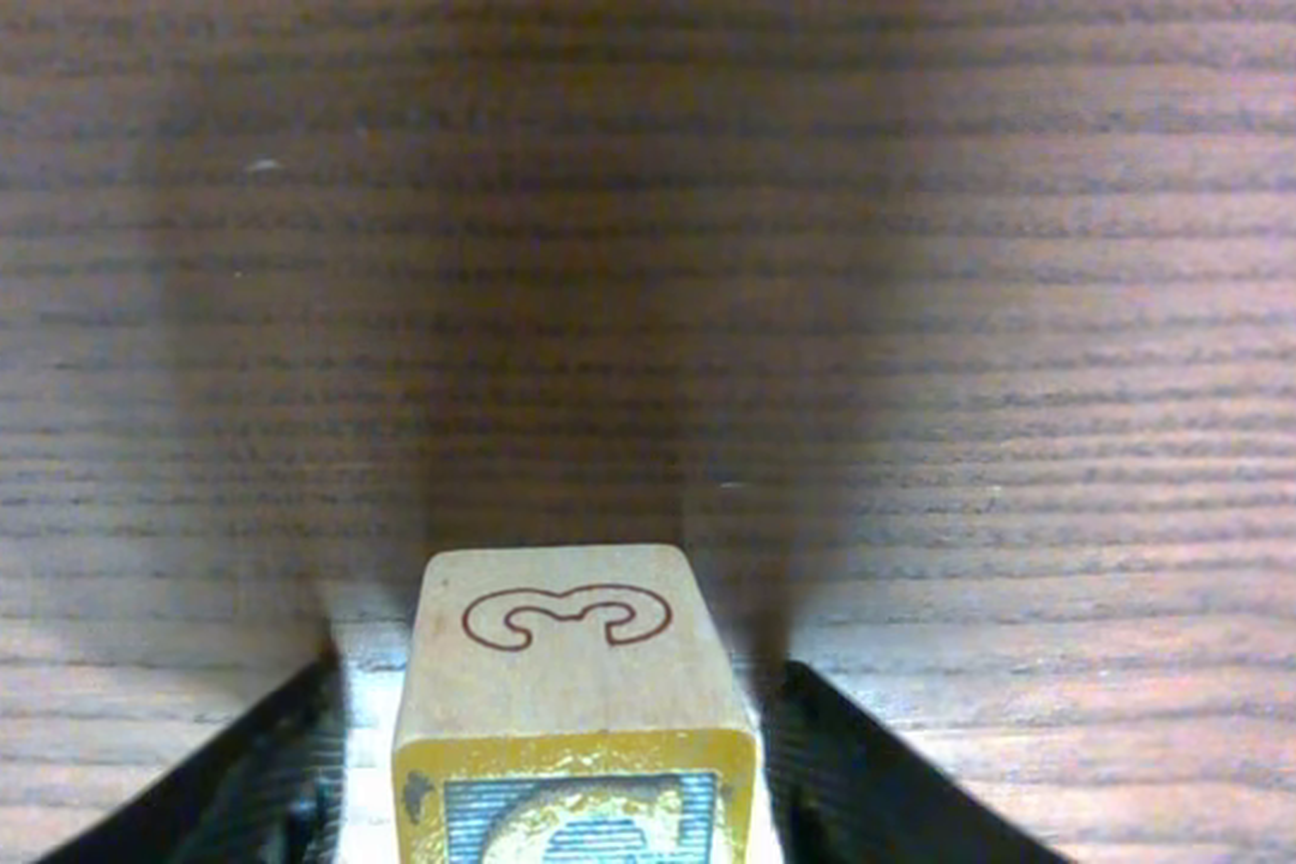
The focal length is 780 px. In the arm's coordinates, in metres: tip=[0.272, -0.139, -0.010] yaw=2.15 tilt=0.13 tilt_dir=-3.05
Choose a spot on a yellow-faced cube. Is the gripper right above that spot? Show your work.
Yellow-faced cube: at (574, 757)
Spot straight below the gripper: (537, 699)
Offset right in the picture: about 0.001 m
Offset up in the picture: about 0.018 m (measured in the arm's xy plane; from this camera angle, the point appears below the landing spot)
Picture right, in the arm's axes = (cos(yaw), sin(yaw)) = (cos(2.15), sin(2.15)) = (-0.547, 0.837)
Picture up, in the arm's axes = (-sin(yaw), cos(yaw)) = (-0.837, -0.547)
Move = offset right * picture right + offset up * picture up = 0.001 * (-0.547, 0.837) + 0.018 * (-0.837, -0.547) = (-0.016, -0.009) m
New position = tip + move = (0.272, -0.139) + (-0.016, -0.009) = (0.256, -0.148) m
Distance to move = sqrt((-0.016)^2 + (-0.009)^2) = 0.018 m
Lined up (within 0.02 m)? 0.018 < 0.02, so yes
